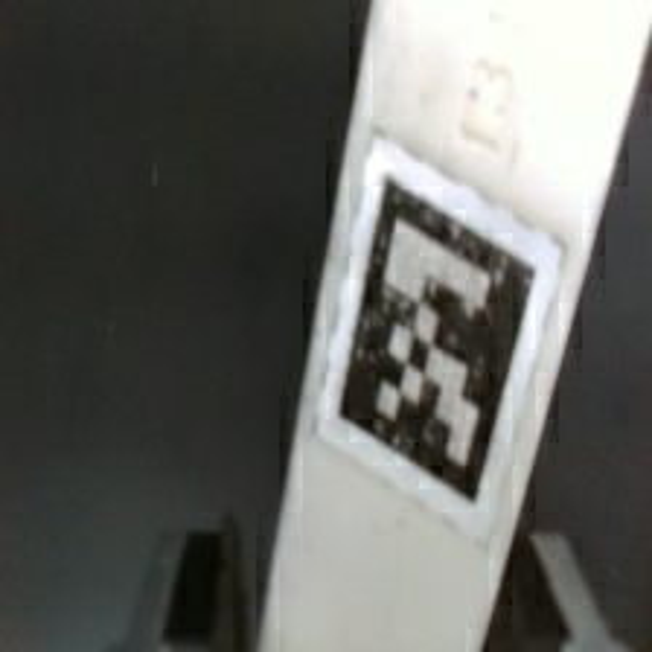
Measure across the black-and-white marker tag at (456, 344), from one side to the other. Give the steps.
True span ≈ 2.5 cm
Opposite edges: (340, 314), (532, 364)
Apparent span = √((532 - 340)² + (364 - 314)²) = 198 px
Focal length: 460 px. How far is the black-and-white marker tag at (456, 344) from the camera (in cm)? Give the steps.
Distance from the camera = focal length × true span / apparent span = 460 × 2.5 / 198 = 5.8 cm
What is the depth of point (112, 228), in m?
0.125
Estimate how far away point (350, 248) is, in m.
0.061
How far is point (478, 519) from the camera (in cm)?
6.3
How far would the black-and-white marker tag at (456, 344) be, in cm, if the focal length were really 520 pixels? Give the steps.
Distance from the camera = focal length × true span / apparent span = 520 × 2.5 / 198 = 6.6 cm
